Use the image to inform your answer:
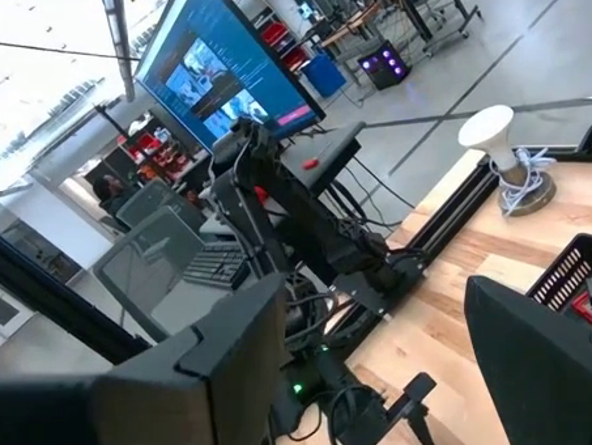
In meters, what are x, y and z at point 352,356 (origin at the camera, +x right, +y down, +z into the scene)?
(0.102, 0.238, 0.751)

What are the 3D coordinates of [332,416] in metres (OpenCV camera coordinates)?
(0.041, 0.213, 0.465)

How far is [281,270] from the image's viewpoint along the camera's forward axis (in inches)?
21.12

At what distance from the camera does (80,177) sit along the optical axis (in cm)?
476.8

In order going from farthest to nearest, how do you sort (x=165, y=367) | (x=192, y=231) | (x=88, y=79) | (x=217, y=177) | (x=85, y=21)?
(x=88, y=79)
(x=85, y=21)
(x=192, y=231)
(x=217, y=177)
(x=165, y=367)

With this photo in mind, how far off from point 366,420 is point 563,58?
347.8 centimetres

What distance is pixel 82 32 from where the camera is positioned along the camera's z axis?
4.06 m

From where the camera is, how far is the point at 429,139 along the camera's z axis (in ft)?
10.90

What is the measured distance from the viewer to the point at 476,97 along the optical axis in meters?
3.47

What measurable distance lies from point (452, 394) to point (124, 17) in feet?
13.48

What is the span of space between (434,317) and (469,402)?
172 mm

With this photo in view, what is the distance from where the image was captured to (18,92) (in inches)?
173.13

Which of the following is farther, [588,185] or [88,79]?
[88,79]

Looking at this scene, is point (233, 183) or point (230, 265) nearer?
point (233, 183)

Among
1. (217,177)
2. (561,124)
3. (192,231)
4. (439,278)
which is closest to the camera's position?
(217,177)

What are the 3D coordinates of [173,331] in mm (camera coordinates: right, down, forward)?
(-353, 318, 1277)

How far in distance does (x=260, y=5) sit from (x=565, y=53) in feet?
11.72

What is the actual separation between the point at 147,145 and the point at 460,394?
186.68 inches

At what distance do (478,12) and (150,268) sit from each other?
492.6cm

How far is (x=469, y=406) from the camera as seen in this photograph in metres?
0.52

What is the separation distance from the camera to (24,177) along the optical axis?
460.2 cm

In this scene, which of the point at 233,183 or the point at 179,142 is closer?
the point at 233,183

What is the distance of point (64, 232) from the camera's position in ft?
15.83
